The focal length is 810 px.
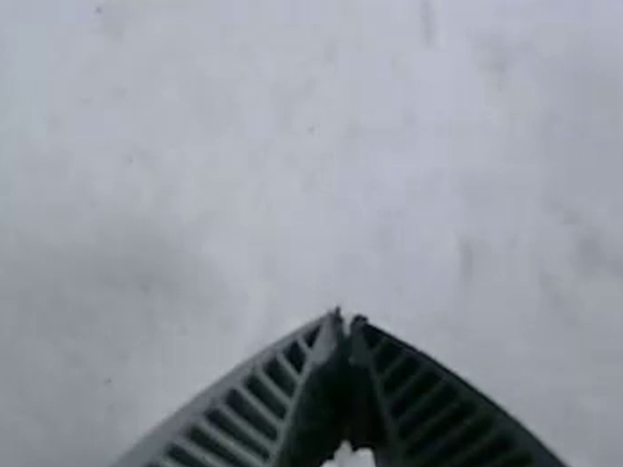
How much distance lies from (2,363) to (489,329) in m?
0.090

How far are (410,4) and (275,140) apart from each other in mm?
43

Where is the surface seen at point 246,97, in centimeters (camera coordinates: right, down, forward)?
(-1.3, -2.7, 16.0)

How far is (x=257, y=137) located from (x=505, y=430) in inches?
3.19

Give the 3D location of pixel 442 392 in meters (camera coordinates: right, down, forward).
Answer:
(0.017, 0.021, 0.108)

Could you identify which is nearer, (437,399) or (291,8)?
(437,399)

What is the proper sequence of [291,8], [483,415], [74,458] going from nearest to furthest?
[483,415]
[74,458]
[291,8]

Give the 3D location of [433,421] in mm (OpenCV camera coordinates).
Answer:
(15, 23, 103)

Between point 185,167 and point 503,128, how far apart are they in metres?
0.067

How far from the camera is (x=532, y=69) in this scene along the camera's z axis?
0.175m

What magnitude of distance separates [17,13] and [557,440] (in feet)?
0.434

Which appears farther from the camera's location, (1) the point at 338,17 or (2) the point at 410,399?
(1) the point at 338,17

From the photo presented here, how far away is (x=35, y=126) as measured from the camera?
0.152 meters

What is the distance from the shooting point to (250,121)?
16.0 cm

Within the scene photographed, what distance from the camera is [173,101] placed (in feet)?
0.516

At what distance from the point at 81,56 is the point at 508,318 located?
0.098 meters

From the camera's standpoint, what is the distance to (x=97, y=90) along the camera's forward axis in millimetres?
155

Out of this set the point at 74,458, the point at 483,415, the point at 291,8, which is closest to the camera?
the point at 483,415

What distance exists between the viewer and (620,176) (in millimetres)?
175

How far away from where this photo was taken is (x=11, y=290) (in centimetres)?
14.7

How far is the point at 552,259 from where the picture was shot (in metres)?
0.169

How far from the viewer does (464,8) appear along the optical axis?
173mm
